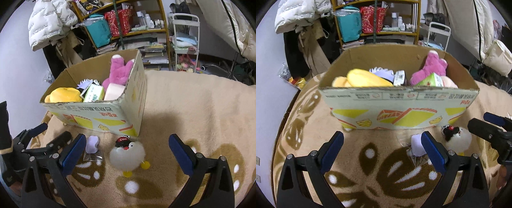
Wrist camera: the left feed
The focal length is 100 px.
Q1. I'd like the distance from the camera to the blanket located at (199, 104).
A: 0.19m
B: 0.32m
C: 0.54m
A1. A

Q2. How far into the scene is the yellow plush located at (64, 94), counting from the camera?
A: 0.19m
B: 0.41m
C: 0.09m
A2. A

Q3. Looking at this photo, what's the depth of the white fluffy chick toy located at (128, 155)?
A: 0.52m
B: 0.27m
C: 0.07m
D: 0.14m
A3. D

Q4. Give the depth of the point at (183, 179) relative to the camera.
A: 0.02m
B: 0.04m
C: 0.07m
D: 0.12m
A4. D

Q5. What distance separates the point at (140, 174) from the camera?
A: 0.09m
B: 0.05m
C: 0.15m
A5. C

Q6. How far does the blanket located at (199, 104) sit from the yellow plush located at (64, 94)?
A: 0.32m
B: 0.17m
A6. A

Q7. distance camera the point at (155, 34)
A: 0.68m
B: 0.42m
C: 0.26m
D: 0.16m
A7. A

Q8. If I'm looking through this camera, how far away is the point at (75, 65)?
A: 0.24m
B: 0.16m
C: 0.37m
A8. A

